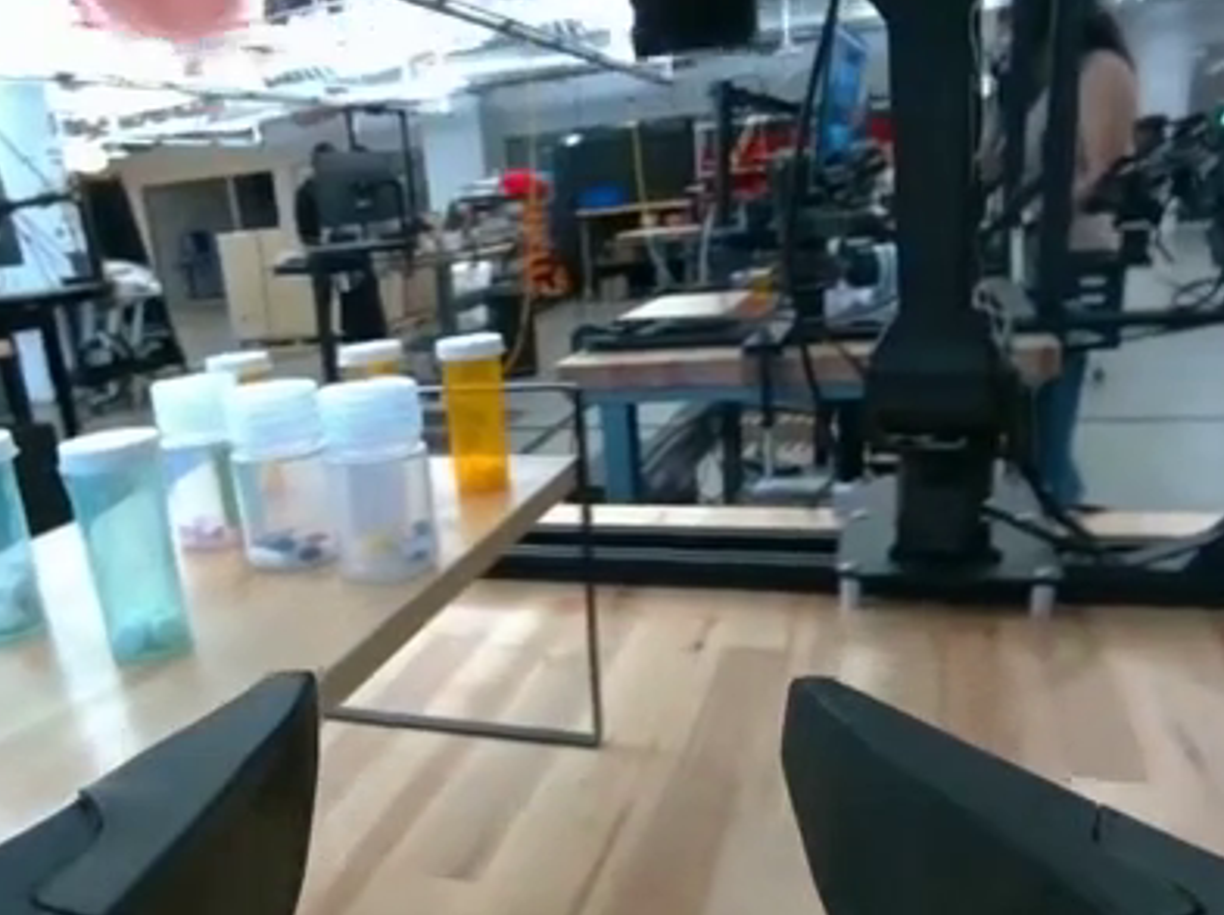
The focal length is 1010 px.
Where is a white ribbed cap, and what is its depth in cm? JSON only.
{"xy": [269, 406], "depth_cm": 33.7}
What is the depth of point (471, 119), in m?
4.383
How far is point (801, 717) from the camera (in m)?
0.102
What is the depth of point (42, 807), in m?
0.213
